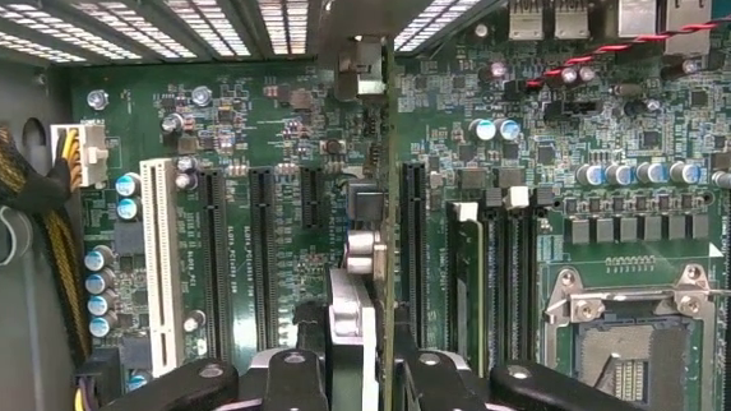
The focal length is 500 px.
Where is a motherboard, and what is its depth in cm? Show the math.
Position in the image: (559, 211)
Opposite edges: (84, 229), (722, 236)
Span in the image = sqrt((722 - 84)^2 + (236 - 229)^2) = 638 px
True span: about 27.1 cm
Distance from the camera = focal length * true span / span in the image = 500 * 27.1 / 638 = 21.2 cm
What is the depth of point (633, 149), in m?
0.211
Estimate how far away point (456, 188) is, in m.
0.209
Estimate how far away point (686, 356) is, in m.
0.217
